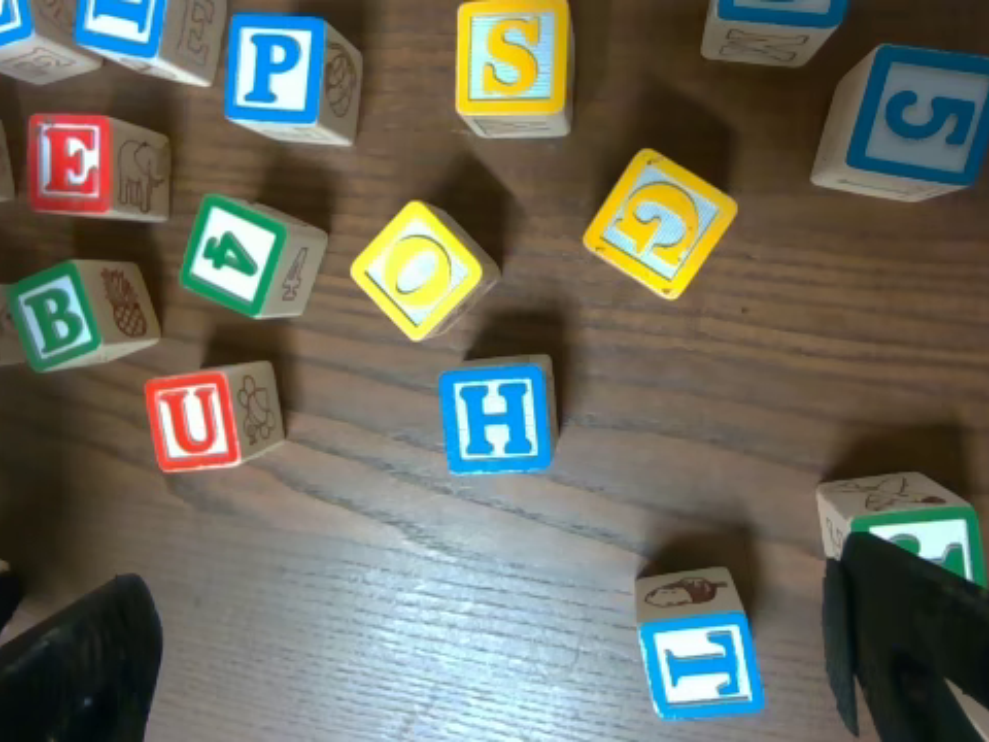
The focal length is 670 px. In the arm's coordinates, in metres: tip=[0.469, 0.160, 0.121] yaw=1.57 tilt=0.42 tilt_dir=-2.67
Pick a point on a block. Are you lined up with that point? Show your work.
Block: pixel (917, 99)
Where the gripper would land: (542, 470)
Offset right in the image ≈ 0.091 m
Offset up in the image ≈ 0.096 m
Image right, in the arm's axes = (cos(yaw), sin(yaw)) = (cos(1.57), sin(1.57)) = (0.001, 1.000)
Image up, in the arm's axes = (-sin(yaw), cos(yaw)) = (-1.000, 0.001)
Move = offset right × image right + offset up × image up = 0.091 × (0.001, 1.000) + 0.096 × (-1.000, 0.001) = (-0.096, 0.091) m
New position = tip + move = (0.469, 0.160) + (-0.096, 0.091) = (0.373, 0.251) m
Length of the move = √((-0.096)² + 0.091²) = 0.132 m
Lined up (within 0.02 m)? 0.132 ≥ 0.02, so no
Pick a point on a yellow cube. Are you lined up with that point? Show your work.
Yellow cube: pixel (666, 215)
Where the gripper would land: (542, 470)
Offset right in the image ≈ 0.032 m
Offset up in the image ≈ 0.070 m
Image right, in the arm's axes = (cos(yaw), sin(yaw)) = (cos(1.57), sin(1.57)) = (0.001, 1.000)
Image up, in the arm's axes = (-sin(yaw), cos(yaw)) = (-1.000, 0.001)
Move = offset right × image right + offset up × image up = 0.032 × (0.001, 1.000) + 0.070 × (-1.000, 0.001) = (-0.070, 0.032) m
New position = tip + move = (0.469, 0.160) + (-0.070, 0.032) = (0.399, 0.192) m
Length of the move = √((-0.070)² + 0.032²) = 0.077 m
Lined up (within 0.02 m)? 0.077 ≥ 0.02, so no
